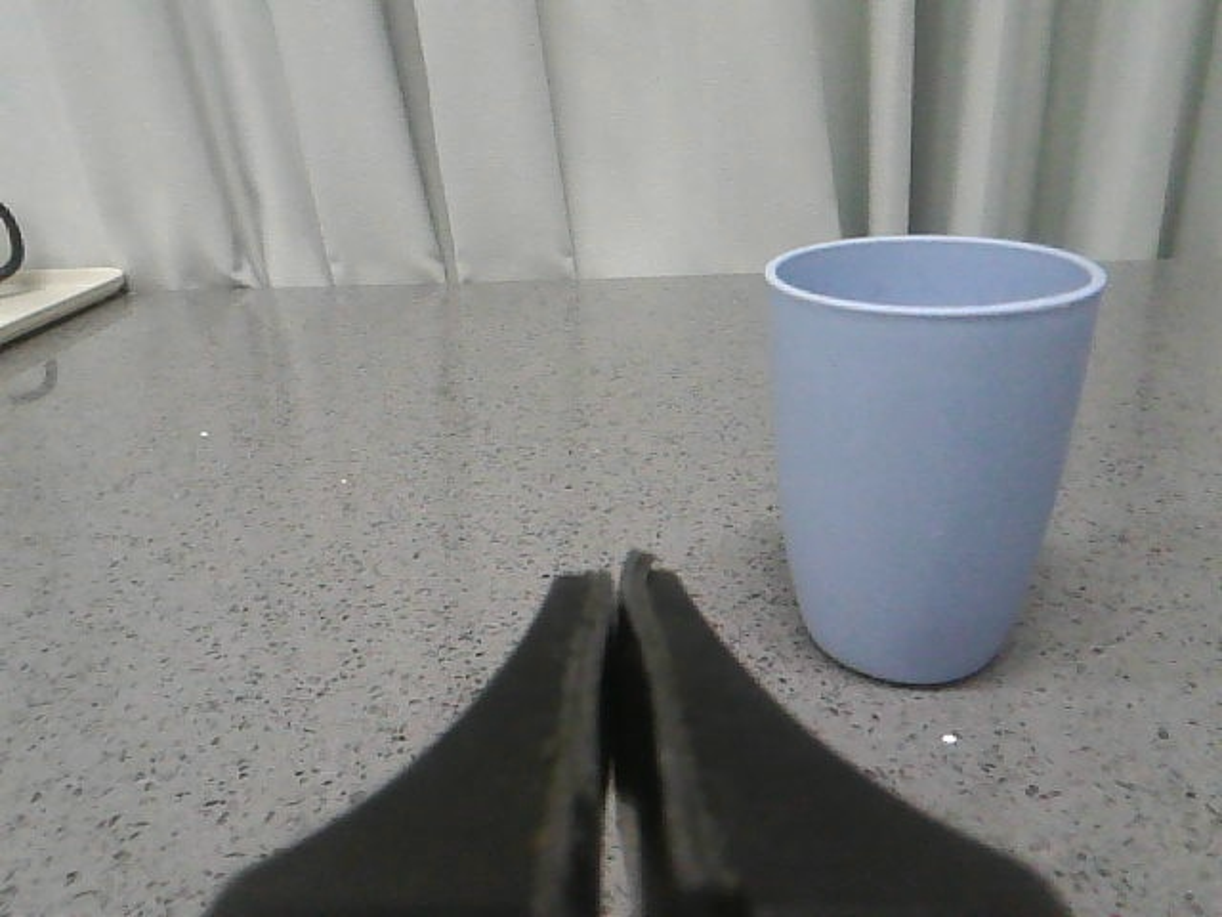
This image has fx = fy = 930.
Quick one: depth of the blue cup in centimeters?
Answer:
21.1
length the blue cup please
In centimeters, please.
Answer:
12.1
